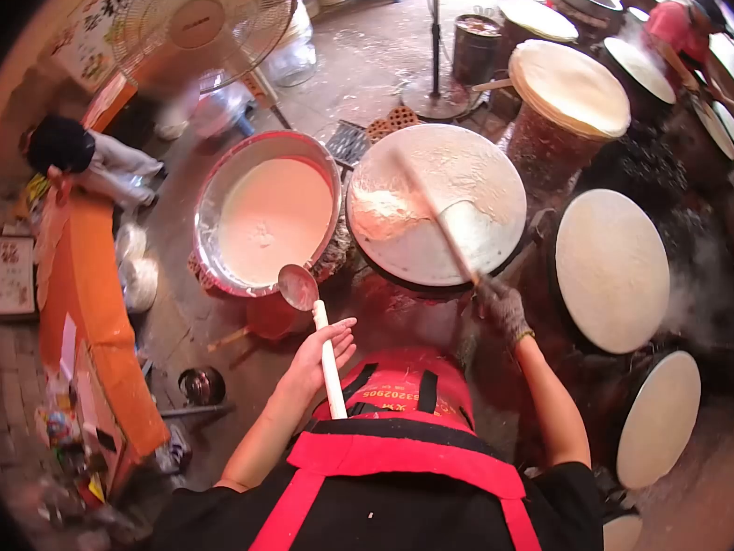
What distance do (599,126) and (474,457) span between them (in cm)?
79.5

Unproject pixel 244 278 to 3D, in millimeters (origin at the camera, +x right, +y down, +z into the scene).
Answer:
(-390, 7, 857)

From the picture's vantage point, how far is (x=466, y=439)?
26.5 centimetres

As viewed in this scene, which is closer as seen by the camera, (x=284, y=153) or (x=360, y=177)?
(x=360, y=177)

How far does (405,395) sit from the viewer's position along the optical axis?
0.440 m

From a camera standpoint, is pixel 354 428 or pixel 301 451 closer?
pixel 301 451

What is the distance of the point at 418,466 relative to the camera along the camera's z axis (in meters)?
0.205

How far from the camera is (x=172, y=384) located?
1469 millimetres

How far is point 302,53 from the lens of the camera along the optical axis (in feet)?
5.154

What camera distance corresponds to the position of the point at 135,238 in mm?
1549

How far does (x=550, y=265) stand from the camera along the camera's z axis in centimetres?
51.3

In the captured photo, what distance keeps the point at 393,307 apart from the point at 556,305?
0.887 metres

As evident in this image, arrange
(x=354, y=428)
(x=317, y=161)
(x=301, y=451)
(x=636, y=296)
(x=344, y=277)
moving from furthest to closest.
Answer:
(x=344, y=277), (x=317, y=161), (x=636, y=296), (x=354, y=428), (x=301, y=451)

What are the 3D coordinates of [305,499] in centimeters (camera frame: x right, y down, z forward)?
(-5.2, 17.7, 17.4)

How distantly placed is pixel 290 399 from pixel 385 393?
0.524 ft

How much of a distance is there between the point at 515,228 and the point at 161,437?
4.440ft

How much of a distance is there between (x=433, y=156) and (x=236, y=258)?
2.260 ft

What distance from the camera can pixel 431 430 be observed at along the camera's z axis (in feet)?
0.889

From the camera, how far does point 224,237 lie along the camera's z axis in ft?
3.037

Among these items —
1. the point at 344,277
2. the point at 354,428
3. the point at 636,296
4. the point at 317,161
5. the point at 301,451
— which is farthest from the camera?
the point at 344,277

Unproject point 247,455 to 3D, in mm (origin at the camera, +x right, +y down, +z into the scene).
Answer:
(-169, 245, 316)

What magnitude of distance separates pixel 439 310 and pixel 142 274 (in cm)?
185.0
